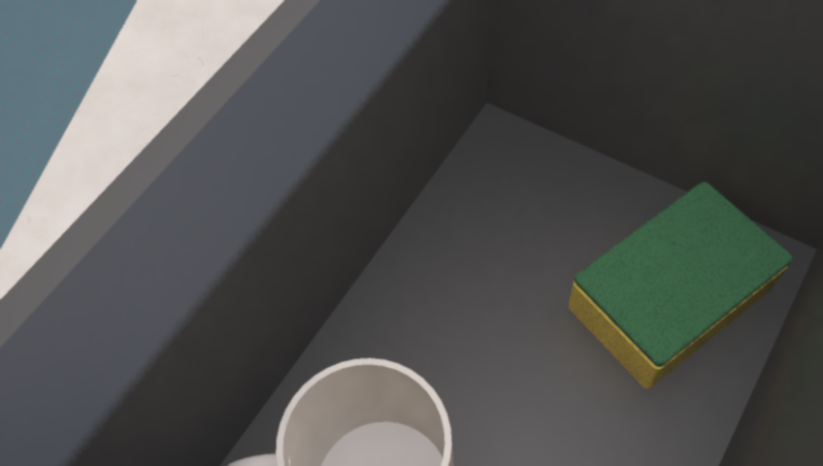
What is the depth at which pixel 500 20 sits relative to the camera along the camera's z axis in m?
0.503

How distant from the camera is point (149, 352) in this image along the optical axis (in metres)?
0.343

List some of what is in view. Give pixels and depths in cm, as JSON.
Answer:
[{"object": "sponge", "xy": [676, 282], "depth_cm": 45.3}]

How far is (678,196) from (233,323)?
29.9 cm

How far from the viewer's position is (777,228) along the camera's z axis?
0.508 meters

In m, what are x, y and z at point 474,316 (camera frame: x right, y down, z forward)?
(0.038, 0.051, 0.495)

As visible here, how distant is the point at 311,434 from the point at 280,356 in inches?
2.51

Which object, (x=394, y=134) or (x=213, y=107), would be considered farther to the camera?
(x=394, y=134)

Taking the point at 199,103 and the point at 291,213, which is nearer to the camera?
the point at 199,103

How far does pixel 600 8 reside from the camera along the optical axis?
44.9cm

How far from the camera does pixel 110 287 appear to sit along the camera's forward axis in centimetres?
30.0

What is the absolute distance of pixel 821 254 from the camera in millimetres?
469

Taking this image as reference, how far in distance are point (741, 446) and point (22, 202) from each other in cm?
141.1

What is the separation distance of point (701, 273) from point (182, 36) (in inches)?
16.60

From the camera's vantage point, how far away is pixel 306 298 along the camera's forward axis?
1.503 feet

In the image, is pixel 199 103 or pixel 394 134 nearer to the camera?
pixel 199 103

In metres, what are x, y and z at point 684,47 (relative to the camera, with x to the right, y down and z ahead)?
(0.146, -0.100, 0.437)

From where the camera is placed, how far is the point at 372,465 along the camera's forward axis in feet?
1.475
